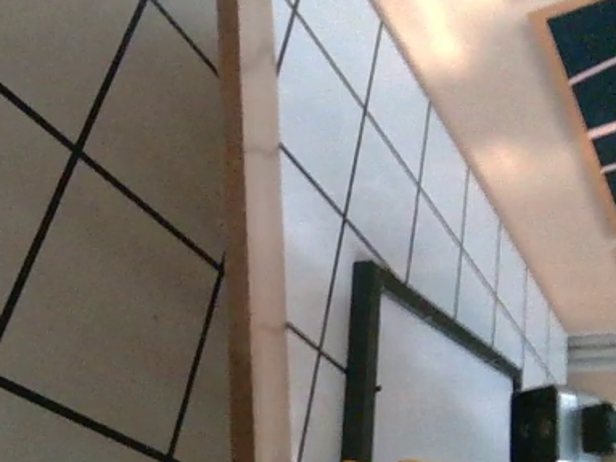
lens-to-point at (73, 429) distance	23cm
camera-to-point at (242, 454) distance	7cm
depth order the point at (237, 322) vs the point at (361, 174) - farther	The point at (361, 174)
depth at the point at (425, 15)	55cm
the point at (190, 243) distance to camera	31cm
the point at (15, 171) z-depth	23cm
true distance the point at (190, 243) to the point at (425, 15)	34cm
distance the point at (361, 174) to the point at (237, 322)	41cm
